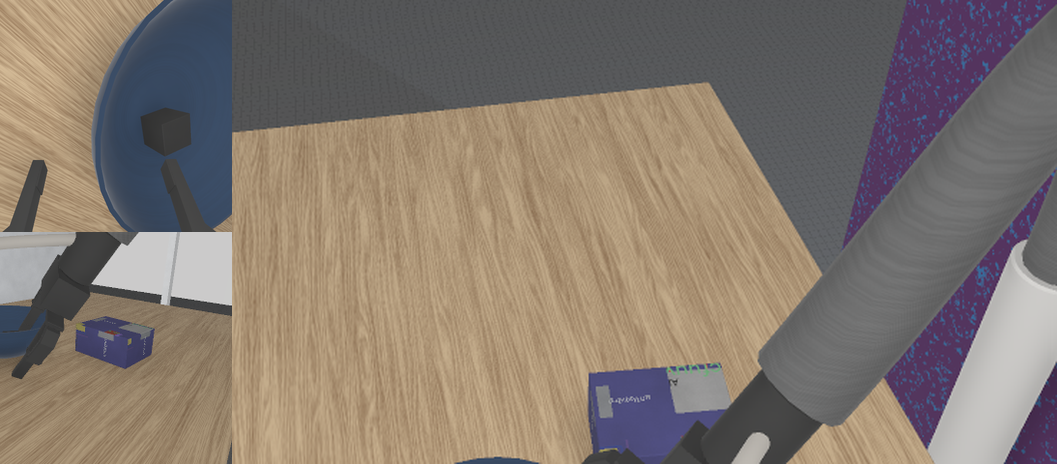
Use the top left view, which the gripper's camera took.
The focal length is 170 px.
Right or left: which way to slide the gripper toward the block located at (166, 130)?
Right
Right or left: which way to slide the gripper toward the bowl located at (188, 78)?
Right
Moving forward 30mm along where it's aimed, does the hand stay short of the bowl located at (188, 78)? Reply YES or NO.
YES
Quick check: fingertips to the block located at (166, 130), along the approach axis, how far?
About 2.0cm
